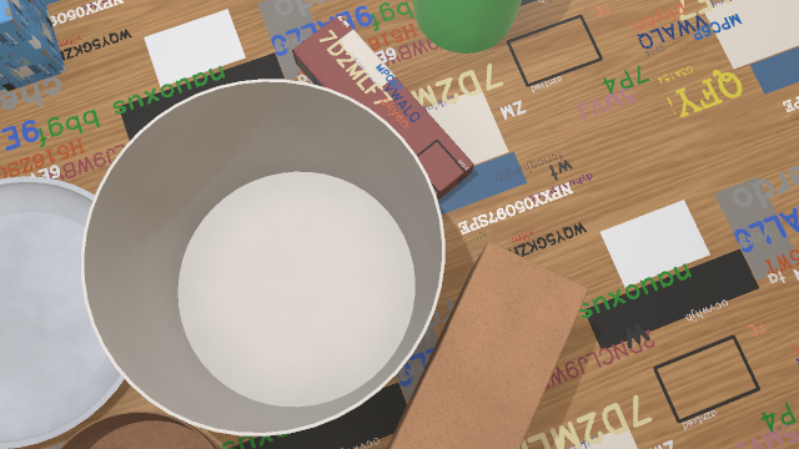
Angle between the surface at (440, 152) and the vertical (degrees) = 90
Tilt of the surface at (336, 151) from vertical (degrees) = 6
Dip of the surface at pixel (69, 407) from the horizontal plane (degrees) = 26
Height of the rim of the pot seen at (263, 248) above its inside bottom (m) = 0.148
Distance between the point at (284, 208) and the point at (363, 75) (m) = 0.121
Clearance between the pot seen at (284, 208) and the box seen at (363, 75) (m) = 0.017
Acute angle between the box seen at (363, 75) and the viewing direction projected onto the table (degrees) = 41
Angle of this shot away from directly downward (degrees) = 13
